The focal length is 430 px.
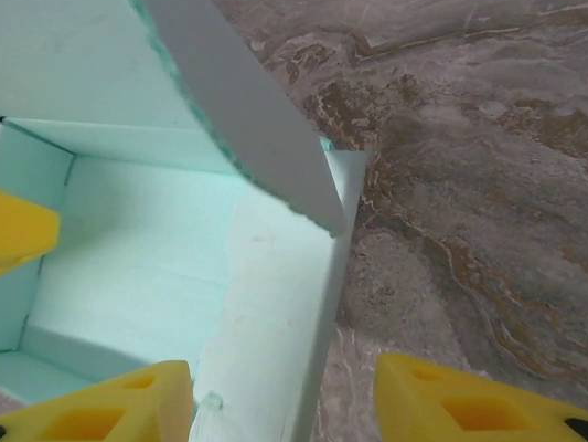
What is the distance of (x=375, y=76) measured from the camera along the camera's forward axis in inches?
13.71

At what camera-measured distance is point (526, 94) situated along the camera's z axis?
0.27 metres

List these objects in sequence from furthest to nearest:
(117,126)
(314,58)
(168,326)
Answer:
(314,58)
(168,326)
(117,126)

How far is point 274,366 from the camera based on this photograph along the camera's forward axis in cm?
11.9

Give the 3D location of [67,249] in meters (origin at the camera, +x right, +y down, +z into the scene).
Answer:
(-0.107, 0.013, 0.199)

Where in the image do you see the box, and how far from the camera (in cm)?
(132, 269), 18.3 cm

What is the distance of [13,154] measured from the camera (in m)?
0.18

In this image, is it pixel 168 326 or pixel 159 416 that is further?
pixel 168 326

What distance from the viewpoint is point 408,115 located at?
30.9 centimetres

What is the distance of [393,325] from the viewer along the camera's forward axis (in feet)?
0.79

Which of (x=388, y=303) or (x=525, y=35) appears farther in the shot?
(x=525, y=35)

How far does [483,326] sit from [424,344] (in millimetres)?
31

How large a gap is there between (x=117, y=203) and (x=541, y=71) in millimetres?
261

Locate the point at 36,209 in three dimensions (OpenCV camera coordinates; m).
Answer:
(-0.099, -0.004, 0.161)

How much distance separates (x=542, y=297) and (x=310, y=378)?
0.481 ft

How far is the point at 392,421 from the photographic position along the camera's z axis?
0.08 metres

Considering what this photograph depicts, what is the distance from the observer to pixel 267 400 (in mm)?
117

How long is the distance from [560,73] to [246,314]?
24.9 centimetres
